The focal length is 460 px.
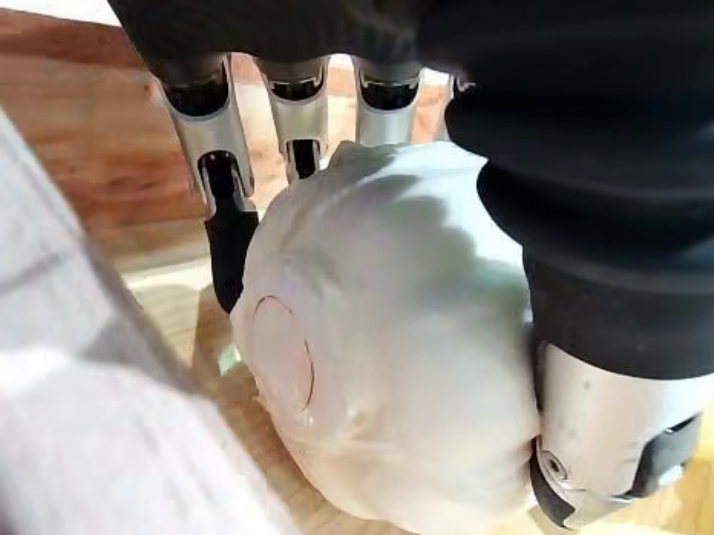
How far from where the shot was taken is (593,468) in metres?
0.077

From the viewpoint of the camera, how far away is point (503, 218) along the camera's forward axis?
0.068 metres

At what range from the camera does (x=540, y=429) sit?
8.4 centimetres

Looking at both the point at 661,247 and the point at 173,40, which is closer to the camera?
the point at 661,247

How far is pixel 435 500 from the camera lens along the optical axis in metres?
0.089

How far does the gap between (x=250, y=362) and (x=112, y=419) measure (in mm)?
50

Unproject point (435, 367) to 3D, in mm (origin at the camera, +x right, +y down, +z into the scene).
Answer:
(14, 18, 83)

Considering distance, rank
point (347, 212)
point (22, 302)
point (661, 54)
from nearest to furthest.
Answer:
point (661, 54), point (22, 302), point (347, 212)

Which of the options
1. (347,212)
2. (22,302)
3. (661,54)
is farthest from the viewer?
(347,212)

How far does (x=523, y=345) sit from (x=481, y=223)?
0.024 meters

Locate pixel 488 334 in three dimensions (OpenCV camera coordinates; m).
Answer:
(0.023, 0.012, 0.082)

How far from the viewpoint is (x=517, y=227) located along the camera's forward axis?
0.066m

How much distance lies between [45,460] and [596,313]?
0.074 metres

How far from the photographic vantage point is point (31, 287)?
6.8cm

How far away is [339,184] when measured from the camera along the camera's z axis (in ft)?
0.332

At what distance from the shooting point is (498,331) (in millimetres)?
82

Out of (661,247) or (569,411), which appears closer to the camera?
(661,247)

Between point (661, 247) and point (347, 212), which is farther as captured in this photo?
point (347, 212)

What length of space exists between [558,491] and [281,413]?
60mm

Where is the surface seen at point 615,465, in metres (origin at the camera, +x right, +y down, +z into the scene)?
(0.043, 0.033, 0.074)

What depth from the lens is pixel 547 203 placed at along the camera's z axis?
0.062 m

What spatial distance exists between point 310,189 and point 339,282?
2.6 centimetres
